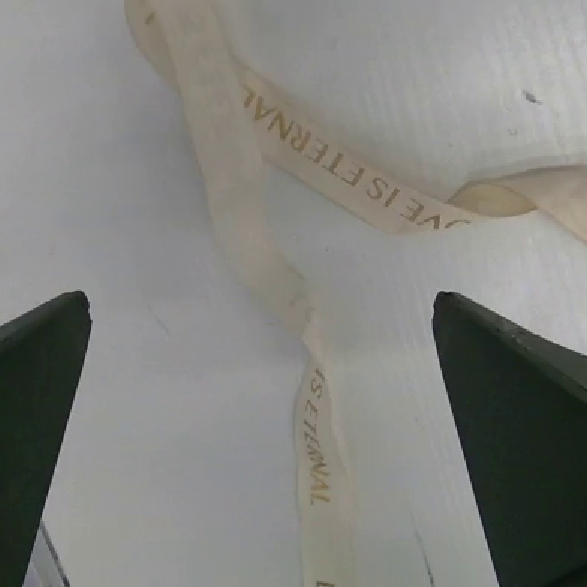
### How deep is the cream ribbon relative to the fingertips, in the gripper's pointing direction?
4.1 in

